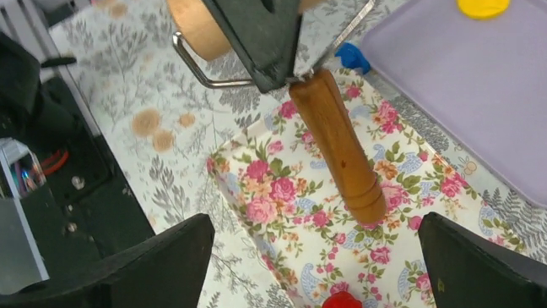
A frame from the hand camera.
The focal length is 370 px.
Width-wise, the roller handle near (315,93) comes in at one inch.
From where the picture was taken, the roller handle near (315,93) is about eight inches away.
